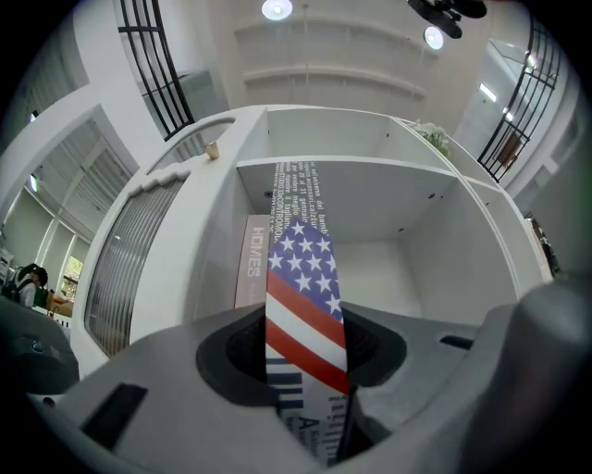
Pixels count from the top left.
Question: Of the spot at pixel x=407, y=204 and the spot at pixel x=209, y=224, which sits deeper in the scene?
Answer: The spot at pixel x=407, y=204.

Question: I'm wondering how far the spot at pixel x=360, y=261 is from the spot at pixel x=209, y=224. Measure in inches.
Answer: About 13 in.

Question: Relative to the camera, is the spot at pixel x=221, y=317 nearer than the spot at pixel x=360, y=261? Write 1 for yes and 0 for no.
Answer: 1

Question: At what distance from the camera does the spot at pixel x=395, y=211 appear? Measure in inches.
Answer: About 10 in.

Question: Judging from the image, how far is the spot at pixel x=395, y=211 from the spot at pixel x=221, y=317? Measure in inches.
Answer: About 13 in.

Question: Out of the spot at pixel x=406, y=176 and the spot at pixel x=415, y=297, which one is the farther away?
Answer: The spot at pixel x=415, y=297.

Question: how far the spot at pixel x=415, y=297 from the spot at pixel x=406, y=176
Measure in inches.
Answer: About 12 in.

